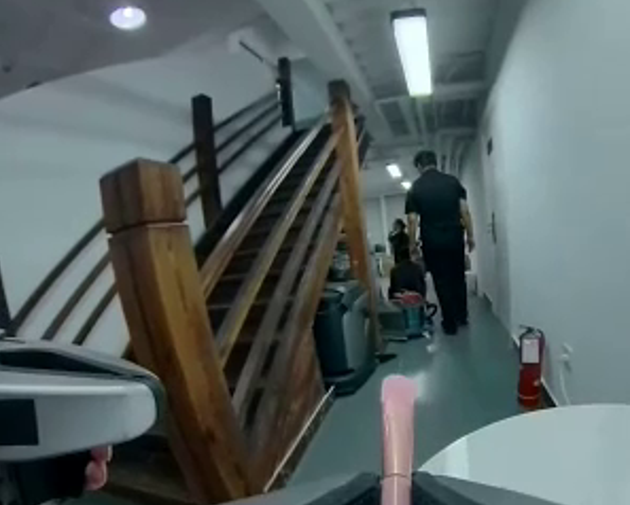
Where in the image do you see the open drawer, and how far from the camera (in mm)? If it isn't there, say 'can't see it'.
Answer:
can't see it
Locate a slim pale-pink stick with one point. If it isn't there, say 'can't see it'.
Answer:
(395, 491)
